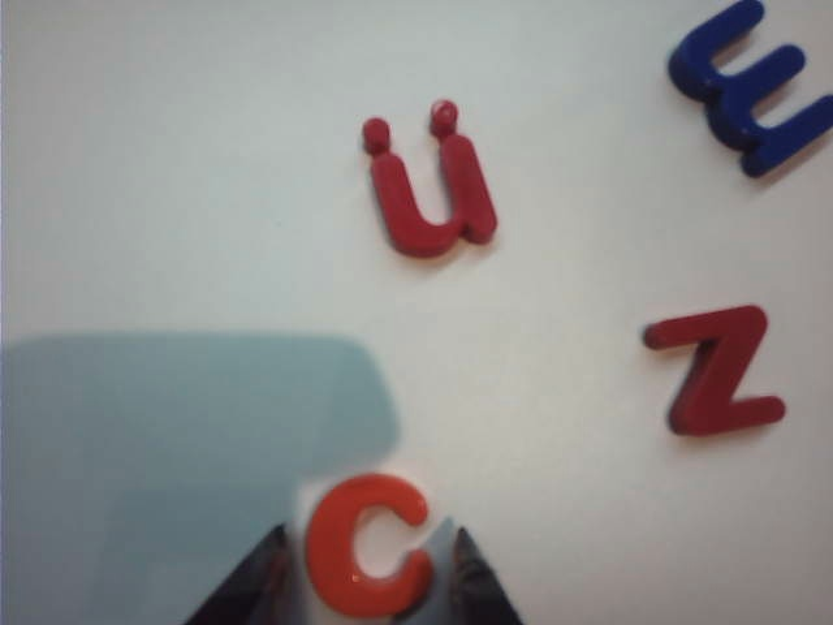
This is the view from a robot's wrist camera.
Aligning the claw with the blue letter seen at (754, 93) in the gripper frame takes 7.5 centimeters to the right and 6.0 centimeters up.
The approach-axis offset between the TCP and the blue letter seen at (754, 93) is 6.4 centimeters.
